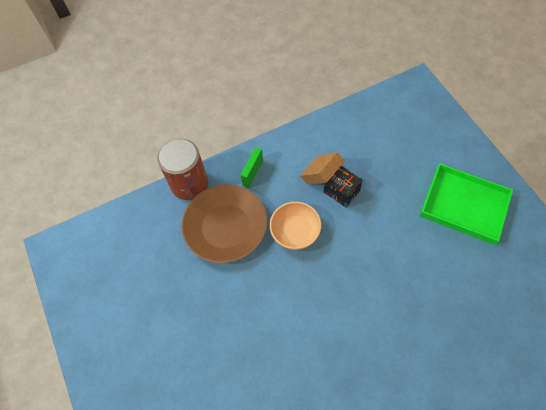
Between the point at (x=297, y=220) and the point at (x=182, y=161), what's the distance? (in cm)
Approx. 23.7 centimetres

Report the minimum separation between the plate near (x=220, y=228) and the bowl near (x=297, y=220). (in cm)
Approx. 0.6 centimetres

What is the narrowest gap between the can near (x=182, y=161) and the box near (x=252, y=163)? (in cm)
Approx. 6.7 centimetres

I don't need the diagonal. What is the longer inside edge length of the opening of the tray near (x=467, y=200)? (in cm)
Approx. 13.9 centimetres

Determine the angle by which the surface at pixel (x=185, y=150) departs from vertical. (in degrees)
Approx. 90°

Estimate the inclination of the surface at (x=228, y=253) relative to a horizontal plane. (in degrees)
Approx. 31°

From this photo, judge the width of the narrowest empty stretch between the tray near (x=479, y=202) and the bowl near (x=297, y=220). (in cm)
Approx. 19.0 centimetres

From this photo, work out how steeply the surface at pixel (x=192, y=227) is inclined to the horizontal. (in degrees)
Approx. 33°

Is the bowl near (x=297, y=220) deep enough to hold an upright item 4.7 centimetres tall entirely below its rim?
No

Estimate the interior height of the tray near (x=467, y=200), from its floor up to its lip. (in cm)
Approx. 1.7 centimetres

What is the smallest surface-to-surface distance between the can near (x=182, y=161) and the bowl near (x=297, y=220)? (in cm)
Approx. 14.7 centimetres

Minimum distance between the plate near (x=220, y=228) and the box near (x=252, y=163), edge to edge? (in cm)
Approx. 1.2 centimetres

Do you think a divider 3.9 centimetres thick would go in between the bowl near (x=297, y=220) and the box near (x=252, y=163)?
Yes

